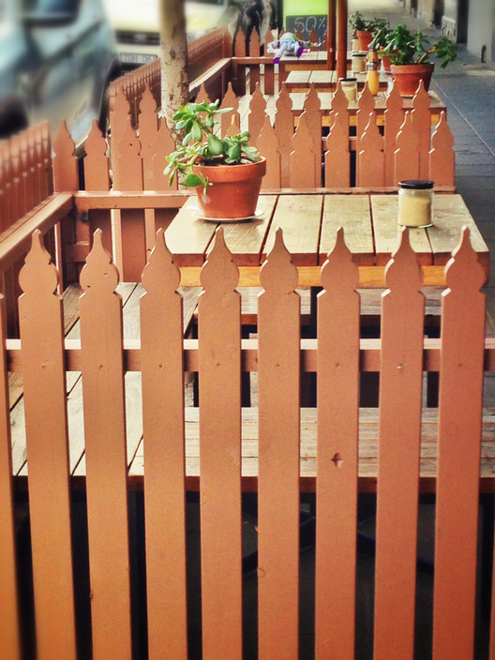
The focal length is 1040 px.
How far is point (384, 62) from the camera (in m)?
9.930
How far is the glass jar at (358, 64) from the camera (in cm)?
986.7
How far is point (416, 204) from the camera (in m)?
3.740
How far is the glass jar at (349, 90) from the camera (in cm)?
780.1
